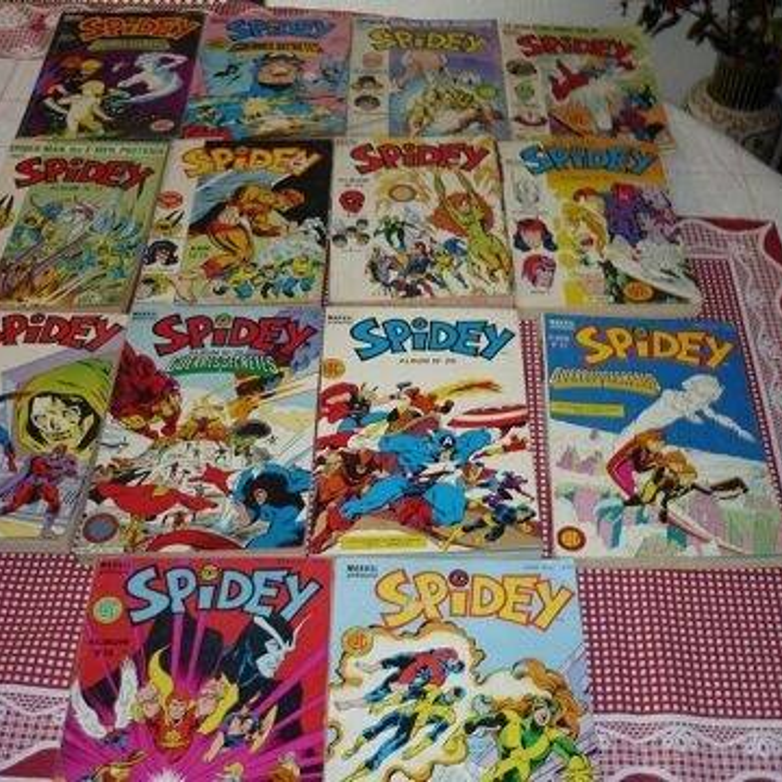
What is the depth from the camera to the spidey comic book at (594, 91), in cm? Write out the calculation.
Edges: (504, 84), (658, 85)
Actual size parallel to the image plane ≈ 17.4 cm
Size in the image = sqrt((658 - 504)^2 + (85 - 84)^2) = 154 px
Focal length ≈ 990 px
Depth = focal length * actual size / size in the image = 990 * 17.4 / 154 = 111.9 cm
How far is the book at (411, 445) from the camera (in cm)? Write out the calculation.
Edges: (424, 306), (424, 550)
Actual size parallel to the image plane ≈ 19.9 cm
Size in the image = 550 - 306 = 244 px
Depth = focal length * actual size / size in the image = 990 * 19.9 / 244 = 80.7 cm
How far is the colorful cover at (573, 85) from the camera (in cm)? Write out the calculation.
Edges: (504, 84), (657, 84)
Actual size parallel to the image plane ≈ 17.4 cm
Size in the image = 657 - 504 = 153 px
Depth = focal length * actual size / size in the image = 990 * 17.4 / 153 = 112.6 cm
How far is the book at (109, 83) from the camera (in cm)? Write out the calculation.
Edges: (16, 137), (203, 14)
Actual size parallel to the image plane ≈ 25.6 cm
Size in the image = sqrt((203 - 16)^2 + (137 - 14)^2) = 224 px
Depth = focal length * actual size / size in the image = 990 * 25.6 / 224 = 113.1 cm
